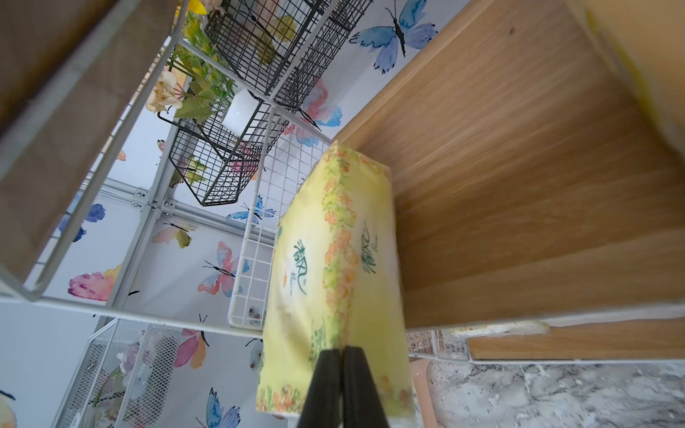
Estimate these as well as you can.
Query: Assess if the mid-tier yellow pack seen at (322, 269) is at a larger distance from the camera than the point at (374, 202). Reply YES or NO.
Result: NO.
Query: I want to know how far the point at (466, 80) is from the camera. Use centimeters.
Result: Its depth is about 16.7 cm.
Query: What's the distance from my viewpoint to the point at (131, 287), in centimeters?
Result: That's 54.5 cm.
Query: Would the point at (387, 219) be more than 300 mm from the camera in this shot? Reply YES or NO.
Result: NO.
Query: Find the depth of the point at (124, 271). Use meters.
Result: Depth: 0.537 m.
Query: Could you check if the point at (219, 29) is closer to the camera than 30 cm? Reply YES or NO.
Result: NO.
